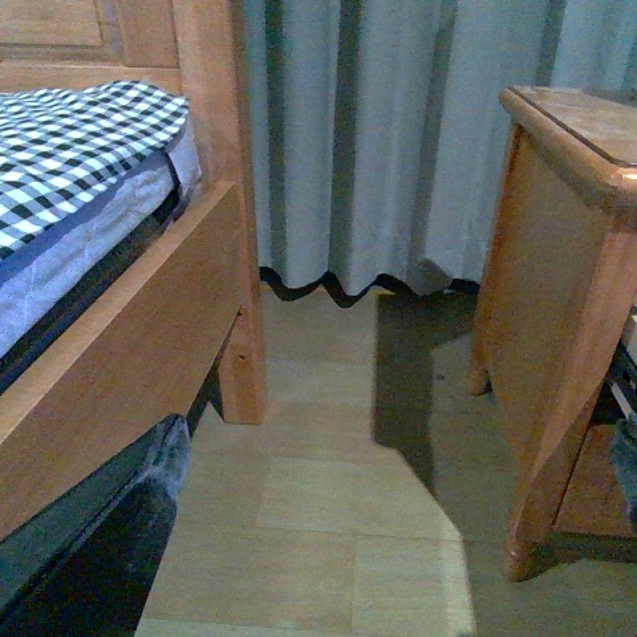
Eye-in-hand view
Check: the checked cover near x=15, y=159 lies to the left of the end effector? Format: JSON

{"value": true}

